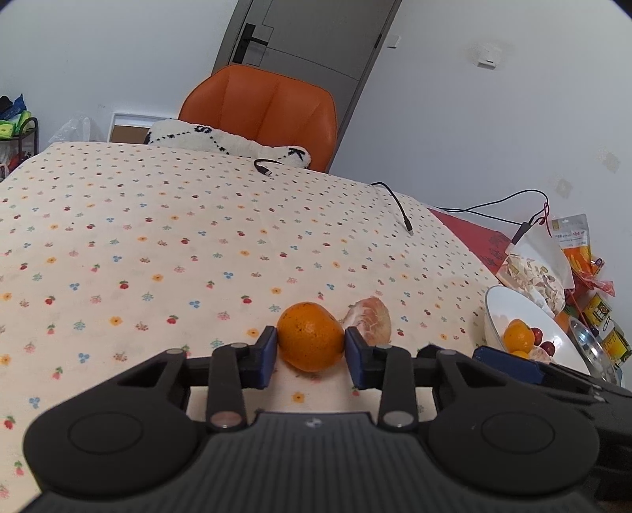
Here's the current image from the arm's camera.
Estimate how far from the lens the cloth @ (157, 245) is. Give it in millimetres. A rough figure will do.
214 millimetres.
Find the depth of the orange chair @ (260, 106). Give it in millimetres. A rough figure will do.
799 millimetres.
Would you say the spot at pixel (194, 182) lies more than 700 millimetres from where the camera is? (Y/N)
N.
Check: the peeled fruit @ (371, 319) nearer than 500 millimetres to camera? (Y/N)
Y.
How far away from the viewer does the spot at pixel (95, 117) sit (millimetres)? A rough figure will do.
1104 millimetres.
